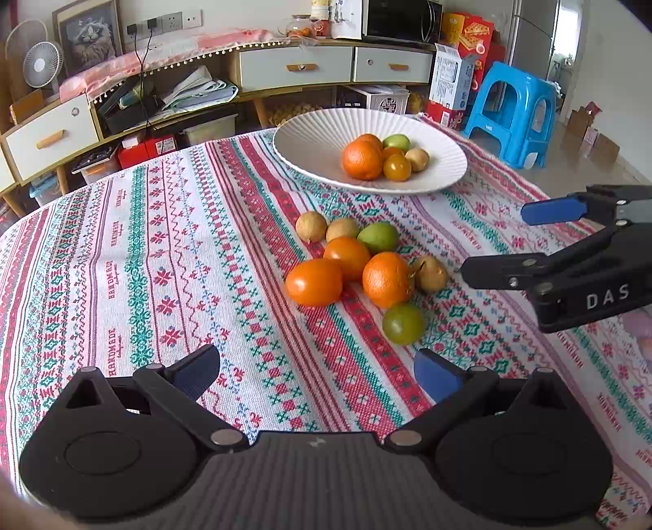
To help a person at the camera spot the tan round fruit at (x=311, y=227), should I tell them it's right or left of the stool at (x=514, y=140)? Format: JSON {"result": "left"}
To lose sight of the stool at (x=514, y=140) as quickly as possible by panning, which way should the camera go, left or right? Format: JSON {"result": "left"}
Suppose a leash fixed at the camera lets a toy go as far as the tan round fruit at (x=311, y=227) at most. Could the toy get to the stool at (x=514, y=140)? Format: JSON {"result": "no"}
